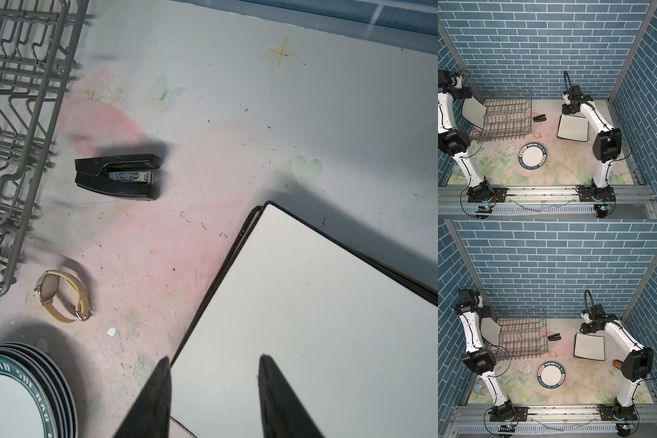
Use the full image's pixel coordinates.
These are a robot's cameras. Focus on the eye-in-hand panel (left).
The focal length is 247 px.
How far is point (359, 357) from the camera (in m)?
0.222
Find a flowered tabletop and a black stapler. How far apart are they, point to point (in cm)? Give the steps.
Flowered tabletop: at (273, 114), depth ≈ 28.9 cm
Black stapler: at (117, 177), depth ≈ 29.4 cm
Offset in the image plane ≈ 19.7 cm
Depth offset = 29.4 - 28.9 = 0.5 cm
Straight-line distance = √(offset in the image plane² + depth offset²) = √(19.7² + 0.5²) = 19.7 cm
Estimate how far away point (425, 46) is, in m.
0.286
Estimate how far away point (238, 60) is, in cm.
30.3
